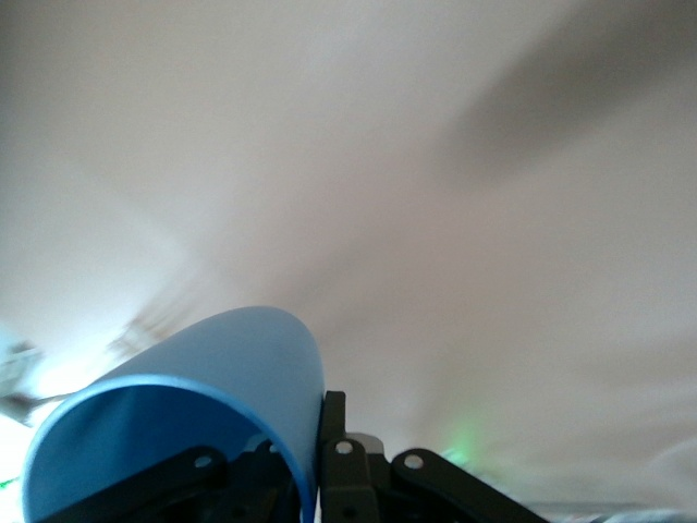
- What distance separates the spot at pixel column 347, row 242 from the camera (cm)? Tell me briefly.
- Maybe 51.4 cm.
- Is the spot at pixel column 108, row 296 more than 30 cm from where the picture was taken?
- yes
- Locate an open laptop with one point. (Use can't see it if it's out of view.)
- can't see it
